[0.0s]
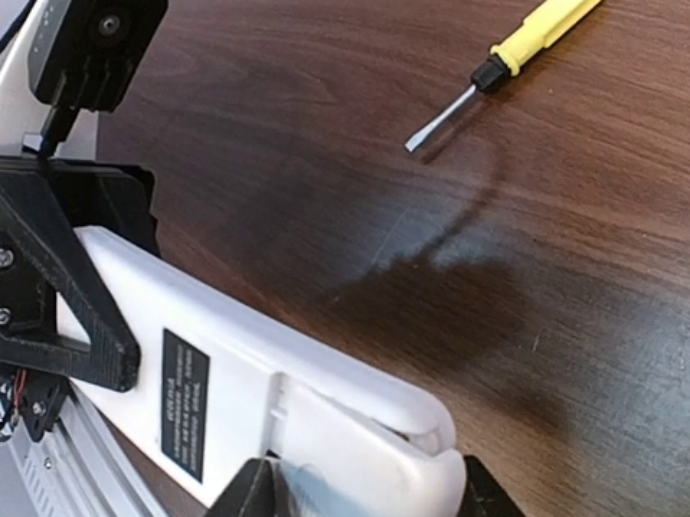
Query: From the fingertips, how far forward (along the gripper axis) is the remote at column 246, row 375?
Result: 0.8 centimeters.
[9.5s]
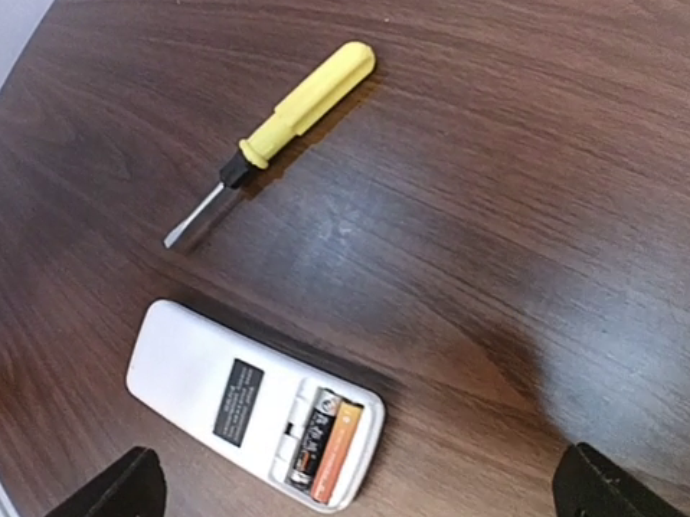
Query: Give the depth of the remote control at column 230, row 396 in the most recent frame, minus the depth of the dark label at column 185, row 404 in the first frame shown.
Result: 9.7 centimeters.
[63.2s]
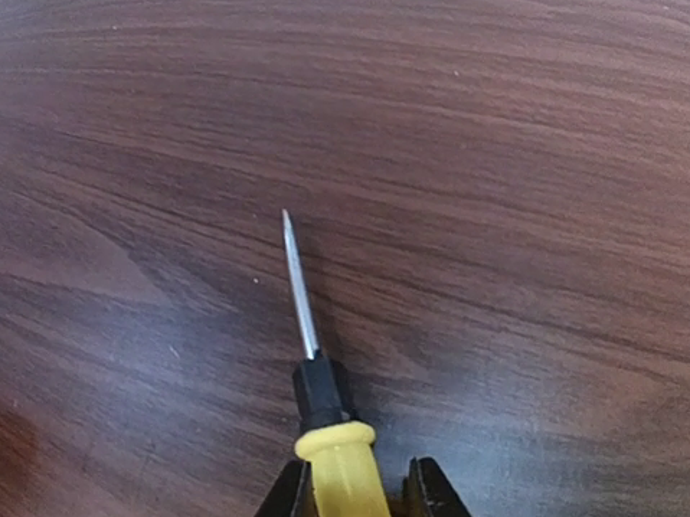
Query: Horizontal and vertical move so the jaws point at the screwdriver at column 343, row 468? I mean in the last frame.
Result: 0.4 centimeters left and 0.3 centimeters up.
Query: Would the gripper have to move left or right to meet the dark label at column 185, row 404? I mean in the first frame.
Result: Left.
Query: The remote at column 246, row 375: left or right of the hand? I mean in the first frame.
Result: Left.
